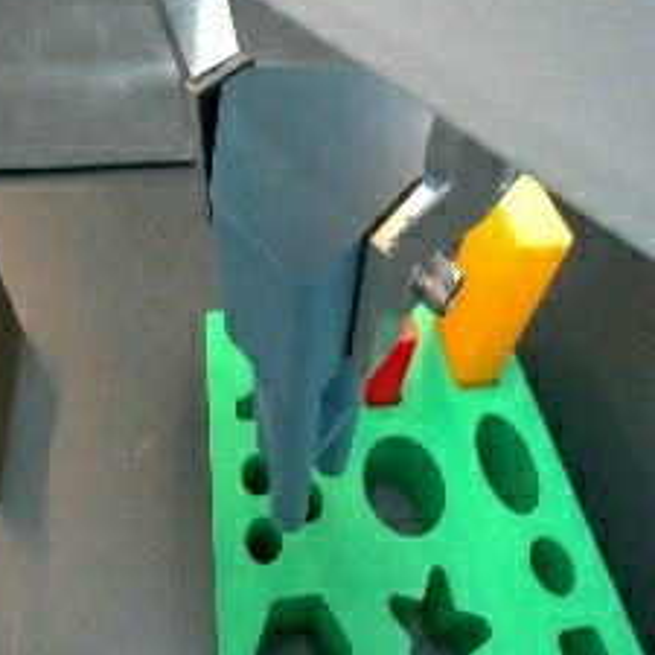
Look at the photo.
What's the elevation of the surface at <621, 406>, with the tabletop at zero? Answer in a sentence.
Its height is 2.0 inches.
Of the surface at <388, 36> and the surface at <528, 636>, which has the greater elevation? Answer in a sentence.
It's the surface at <388, 36>.
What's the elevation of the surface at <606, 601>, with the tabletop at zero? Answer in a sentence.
It's 2.0 inches up.
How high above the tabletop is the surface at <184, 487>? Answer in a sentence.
Its height is 0.0 inches.
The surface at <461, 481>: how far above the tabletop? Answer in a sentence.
It's 1.9 inches up.
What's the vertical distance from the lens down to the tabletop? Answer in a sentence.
The camera is at 12.1 inches.
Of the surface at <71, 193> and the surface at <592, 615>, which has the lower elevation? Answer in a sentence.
The surface at <71, 193> is lower.
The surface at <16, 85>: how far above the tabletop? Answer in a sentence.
Its height is 2.0 inches.
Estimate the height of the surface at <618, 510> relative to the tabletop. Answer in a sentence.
Its height is 1.3 inches.
